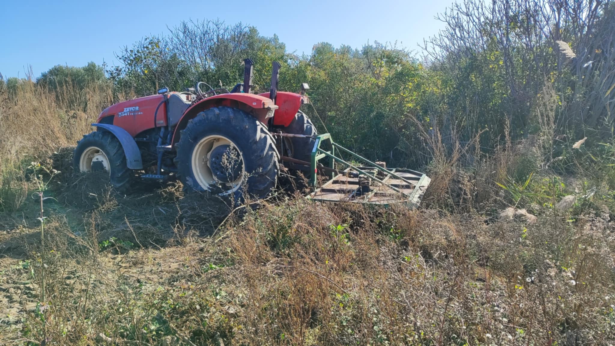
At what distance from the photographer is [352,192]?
4.28m

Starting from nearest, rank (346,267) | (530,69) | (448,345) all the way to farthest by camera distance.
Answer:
(448,345)
(346,267)
(530,69)

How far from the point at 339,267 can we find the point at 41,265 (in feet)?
6.10

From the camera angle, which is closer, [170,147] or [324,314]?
[324,314]

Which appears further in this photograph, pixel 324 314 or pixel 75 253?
pixel 75 253

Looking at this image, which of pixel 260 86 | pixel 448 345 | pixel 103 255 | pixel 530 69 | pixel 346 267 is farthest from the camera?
pixel 260 86

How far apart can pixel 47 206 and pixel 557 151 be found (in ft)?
23.5

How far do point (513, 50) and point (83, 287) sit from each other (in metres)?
7.52

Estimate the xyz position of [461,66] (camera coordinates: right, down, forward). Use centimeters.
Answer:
(294, -204, 784)

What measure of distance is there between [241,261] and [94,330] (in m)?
1.12

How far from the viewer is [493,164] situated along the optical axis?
5.51m

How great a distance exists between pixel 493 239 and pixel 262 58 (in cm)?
831

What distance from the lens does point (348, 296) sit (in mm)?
2488

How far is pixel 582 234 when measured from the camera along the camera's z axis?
2.97 m

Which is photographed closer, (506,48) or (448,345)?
(448,345)

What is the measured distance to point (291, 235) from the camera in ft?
11.6

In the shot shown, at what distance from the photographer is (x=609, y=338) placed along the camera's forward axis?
2.02 m

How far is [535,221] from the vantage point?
138 inches

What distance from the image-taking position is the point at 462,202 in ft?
16.0

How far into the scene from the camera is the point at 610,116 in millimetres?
6387

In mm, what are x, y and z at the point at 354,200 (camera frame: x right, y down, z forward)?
(461, 272, 4031)

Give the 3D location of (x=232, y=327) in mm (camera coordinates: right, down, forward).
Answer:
(-439, 908, 2418)

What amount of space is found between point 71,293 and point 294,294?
5.15 ft
